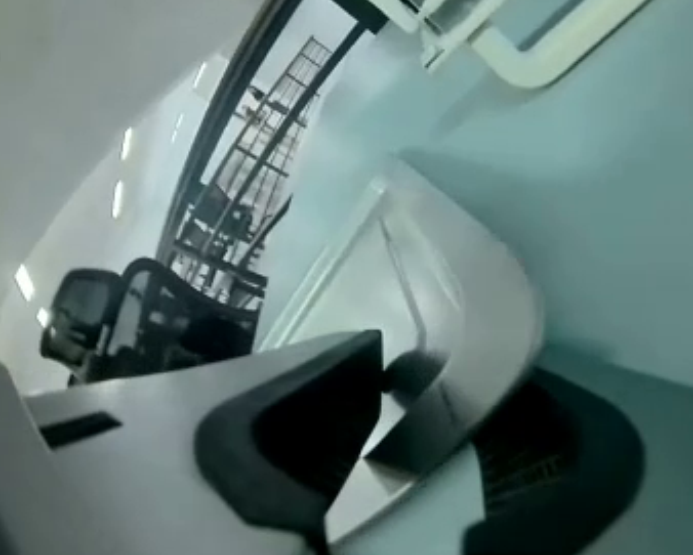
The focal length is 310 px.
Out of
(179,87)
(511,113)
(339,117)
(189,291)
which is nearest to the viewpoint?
(511,113)

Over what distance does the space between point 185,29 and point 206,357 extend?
14.738ft

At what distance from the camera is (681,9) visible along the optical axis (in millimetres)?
45

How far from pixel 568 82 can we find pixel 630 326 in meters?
0.112

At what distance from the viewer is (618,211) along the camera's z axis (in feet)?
0.241

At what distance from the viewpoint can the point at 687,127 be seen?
5.1 centimetres

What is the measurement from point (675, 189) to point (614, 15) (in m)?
0.094

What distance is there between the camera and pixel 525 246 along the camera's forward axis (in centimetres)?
10.5

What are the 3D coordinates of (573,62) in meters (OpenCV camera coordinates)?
(0.102, -0.096, 0.093)

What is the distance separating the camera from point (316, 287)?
25.1 cm

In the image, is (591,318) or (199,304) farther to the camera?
(199,304)

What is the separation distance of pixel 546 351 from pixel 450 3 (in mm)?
324

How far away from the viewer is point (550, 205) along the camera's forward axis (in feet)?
0.323

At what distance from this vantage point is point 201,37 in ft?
11.896

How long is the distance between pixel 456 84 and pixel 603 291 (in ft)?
0.608

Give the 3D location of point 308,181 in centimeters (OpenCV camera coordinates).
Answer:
(-5.9, -13.8, 44.8)

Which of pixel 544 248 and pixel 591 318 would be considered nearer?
pixel 591 318

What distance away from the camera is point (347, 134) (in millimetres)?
374

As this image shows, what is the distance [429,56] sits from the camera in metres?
0.113

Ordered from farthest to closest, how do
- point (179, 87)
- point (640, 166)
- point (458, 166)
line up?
point (179, 87) > point (458, 166) > point (640, 166)

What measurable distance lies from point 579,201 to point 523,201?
2.5cm

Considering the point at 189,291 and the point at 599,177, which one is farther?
the point at 189,291

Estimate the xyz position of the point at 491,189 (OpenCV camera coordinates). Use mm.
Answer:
(67, -39, 129)
